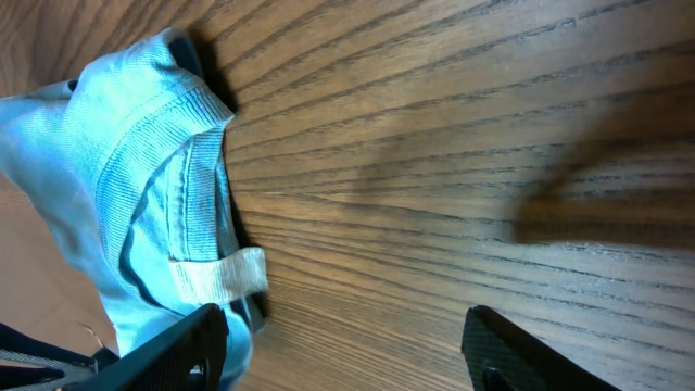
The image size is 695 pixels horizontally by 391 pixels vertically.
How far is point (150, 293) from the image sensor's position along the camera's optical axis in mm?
208

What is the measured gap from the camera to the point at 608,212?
0.283ft

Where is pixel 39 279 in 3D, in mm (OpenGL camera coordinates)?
(-658, -185, -753)

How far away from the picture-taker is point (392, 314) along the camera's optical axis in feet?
0.503

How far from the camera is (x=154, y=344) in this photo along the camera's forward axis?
6.9 cm

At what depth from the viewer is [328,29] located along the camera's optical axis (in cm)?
10.6

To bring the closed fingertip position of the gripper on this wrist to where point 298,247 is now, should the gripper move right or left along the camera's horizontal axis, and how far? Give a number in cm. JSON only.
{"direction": "left", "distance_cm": 2.2}

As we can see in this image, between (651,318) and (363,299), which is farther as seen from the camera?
(363,299)

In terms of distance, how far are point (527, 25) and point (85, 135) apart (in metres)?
0.193

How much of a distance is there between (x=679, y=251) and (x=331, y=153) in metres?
0.099

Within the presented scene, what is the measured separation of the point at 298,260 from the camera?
175mm

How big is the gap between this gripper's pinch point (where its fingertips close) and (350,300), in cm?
7.3

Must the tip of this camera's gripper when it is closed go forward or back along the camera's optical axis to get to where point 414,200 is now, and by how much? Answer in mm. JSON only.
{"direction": "forward", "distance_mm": 23}

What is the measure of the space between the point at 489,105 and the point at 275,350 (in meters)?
0.223

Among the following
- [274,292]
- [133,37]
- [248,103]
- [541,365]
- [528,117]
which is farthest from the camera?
[274,292]

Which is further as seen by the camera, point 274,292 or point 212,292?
point 274,292

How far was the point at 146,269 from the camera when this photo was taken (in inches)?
7.77

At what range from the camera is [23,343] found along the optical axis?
18.2 cm

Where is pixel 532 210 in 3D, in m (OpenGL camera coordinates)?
(0.052, -0.004, -0.097)

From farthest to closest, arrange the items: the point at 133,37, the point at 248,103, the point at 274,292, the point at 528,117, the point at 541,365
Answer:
the point at 274,292 > the point at 133,37 > the point at 248,103 > the point at 528,117 > the point at 541,365

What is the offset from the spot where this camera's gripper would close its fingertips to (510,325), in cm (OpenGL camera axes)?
(3.7, 0.6, 1.7)

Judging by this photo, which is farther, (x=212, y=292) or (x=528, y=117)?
(x=212, y=292)

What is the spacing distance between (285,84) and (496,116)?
0.072 m

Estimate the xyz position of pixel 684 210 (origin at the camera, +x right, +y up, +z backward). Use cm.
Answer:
(7.6, -0.4, -7.8)

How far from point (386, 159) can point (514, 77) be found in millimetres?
45

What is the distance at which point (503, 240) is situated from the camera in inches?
4.18

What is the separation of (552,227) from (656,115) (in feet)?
0.117
